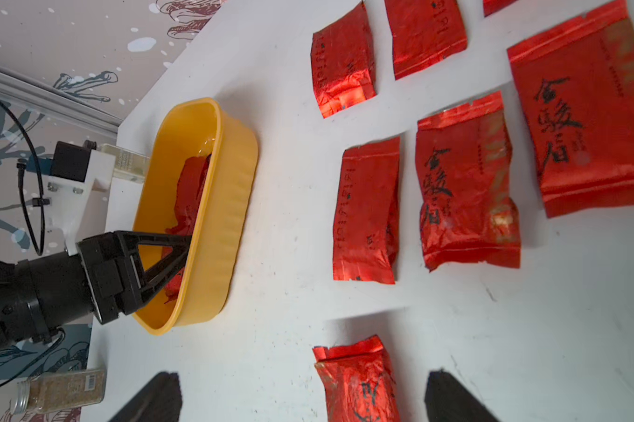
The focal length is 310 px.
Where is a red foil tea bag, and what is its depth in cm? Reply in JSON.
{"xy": [608, 148], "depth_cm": 15.6}
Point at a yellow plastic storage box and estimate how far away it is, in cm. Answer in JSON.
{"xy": [197, 131], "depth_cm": 43.5}
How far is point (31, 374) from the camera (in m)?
0.603
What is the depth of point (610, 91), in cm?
16.0
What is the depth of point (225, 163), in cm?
33.1
